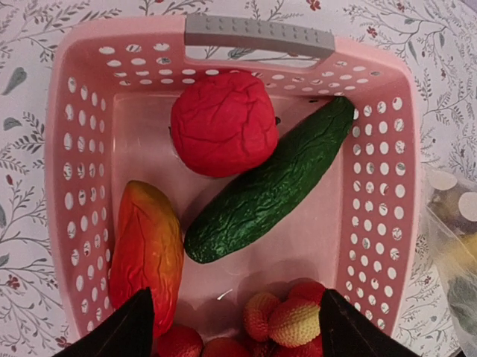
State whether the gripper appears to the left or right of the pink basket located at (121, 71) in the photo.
right

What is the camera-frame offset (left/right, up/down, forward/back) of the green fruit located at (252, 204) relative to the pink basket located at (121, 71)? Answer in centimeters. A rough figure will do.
right 8, down 8, forward 2

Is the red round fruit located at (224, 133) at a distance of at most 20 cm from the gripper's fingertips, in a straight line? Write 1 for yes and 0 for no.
1

